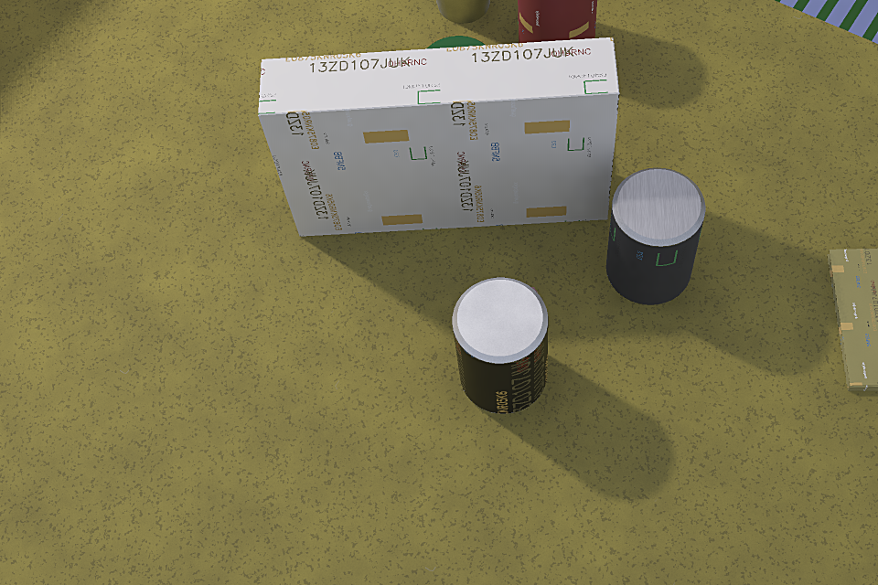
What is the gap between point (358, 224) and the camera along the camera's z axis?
3.581 feet

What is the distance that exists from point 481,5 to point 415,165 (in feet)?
0.86

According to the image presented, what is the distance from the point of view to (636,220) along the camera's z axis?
964mm

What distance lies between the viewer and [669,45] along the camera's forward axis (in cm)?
118.0

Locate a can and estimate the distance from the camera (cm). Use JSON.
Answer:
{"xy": [501, 345], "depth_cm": 92.2}

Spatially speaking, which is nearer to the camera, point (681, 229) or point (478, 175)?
point (681, 229)

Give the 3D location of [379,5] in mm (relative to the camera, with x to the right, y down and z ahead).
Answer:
(-61, -291, 1230)

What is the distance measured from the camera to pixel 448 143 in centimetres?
98.3

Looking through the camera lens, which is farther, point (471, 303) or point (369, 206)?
point (369, 206)

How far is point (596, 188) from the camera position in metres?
1.05

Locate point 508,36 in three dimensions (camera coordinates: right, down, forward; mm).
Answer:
(69, -254, 1199)

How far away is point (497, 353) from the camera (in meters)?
0.92

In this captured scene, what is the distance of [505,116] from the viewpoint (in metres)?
0.95

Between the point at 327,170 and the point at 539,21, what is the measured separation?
257 millimetres

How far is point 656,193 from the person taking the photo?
3.196 feet

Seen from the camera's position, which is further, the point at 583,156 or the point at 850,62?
the point at 850,62

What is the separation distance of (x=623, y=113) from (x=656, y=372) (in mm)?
268

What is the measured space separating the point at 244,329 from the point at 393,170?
197 mm
